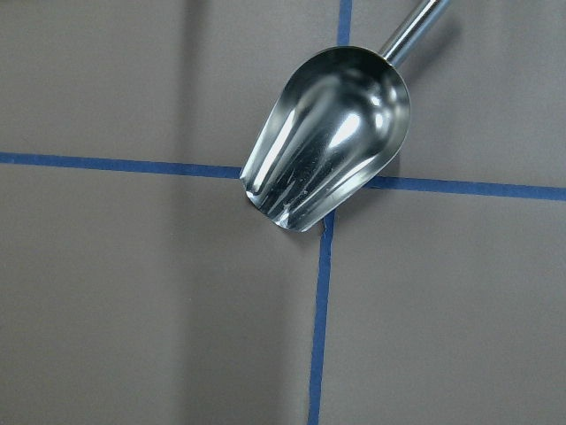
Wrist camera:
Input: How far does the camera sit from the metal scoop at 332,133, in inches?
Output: about 12.4 inches
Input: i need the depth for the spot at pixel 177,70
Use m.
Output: about 0.354 meters
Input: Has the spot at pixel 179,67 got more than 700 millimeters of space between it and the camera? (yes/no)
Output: no
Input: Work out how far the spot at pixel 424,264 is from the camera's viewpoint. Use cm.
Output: about 32.9 centimeters
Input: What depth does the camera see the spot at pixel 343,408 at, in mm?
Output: about 334 millimeters
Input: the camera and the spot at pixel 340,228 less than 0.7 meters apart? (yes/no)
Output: yes
